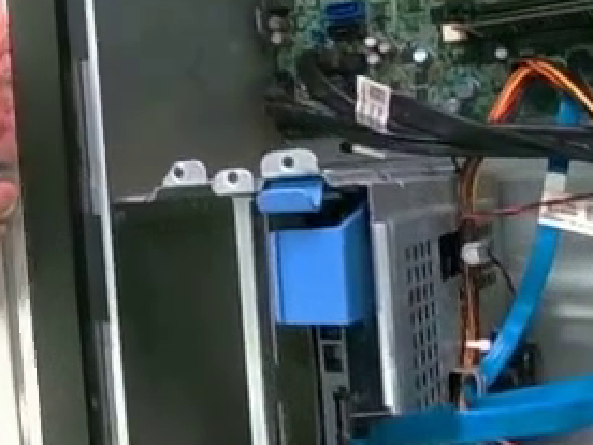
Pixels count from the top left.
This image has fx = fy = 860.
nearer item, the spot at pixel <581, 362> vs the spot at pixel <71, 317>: The spot at pixel <71, 317>
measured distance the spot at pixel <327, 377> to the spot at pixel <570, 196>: 112 millimeters
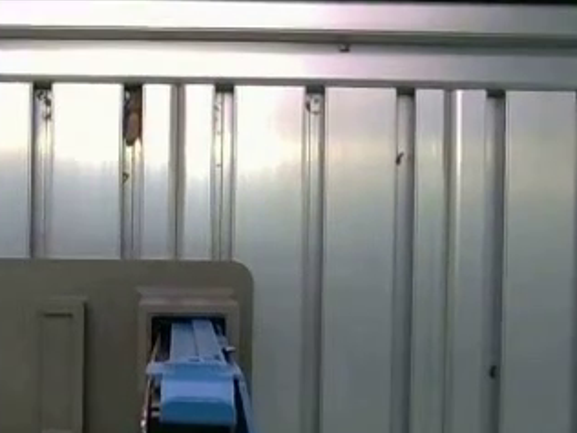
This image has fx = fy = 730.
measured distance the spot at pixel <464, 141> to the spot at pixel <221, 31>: 117 millimeters
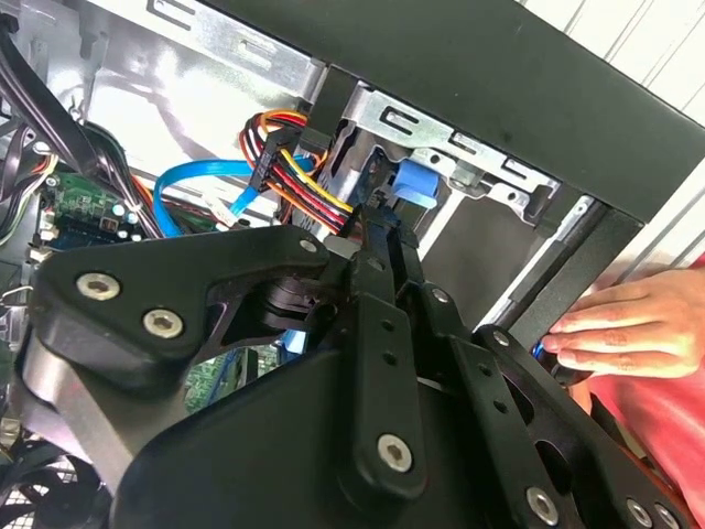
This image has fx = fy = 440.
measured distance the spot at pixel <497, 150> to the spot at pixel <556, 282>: 63 millimeters
